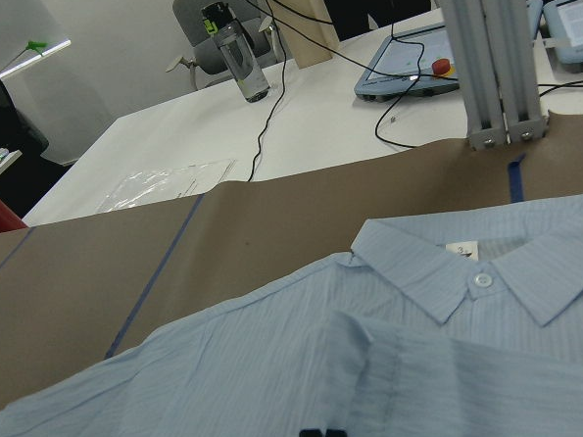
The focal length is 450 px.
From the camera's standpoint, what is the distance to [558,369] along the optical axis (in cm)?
27.6

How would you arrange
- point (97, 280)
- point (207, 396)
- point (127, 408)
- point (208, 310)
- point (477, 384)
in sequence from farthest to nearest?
point (97, 280), point (208, 310), point (127, 408), point (207, 396), point (477, 384)

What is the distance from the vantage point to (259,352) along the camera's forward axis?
393 millimetres

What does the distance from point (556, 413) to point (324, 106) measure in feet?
2.474

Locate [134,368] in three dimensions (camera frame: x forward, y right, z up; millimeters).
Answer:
(440, -152, -146)

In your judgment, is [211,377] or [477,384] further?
[211,377]

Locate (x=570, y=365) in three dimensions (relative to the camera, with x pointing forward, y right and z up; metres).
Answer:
(0.275, 0.168, -0.089)

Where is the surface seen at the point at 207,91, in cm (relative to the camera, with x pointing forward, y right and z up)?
(132.1, -24.7, 37.3)

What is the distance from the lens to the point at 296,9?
3.394 feet

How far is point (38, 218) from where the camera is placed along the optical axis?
115.4 cm

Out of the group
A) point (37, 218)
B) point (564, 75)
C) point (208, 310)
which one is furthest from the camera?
point (37, 218)

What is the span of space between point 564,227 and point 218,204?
1.306 ft

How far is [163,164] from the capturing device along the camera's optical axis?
106.2cm

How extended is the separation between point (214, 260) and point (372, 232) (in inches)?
7.43

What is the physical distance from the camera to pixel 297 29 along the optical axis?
41.98 inches

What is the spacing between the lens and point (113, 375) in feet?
1.463

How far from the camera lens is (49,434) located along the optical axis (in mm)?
423

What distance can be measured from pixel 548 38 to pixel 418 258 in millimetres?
533

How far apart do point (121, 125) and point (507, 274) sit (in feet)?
4.435

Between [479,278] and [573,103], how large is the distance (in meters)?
0.407

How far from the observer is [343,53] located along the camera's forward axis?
1.085 m

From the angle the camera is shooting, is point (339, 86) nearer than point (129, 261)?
No
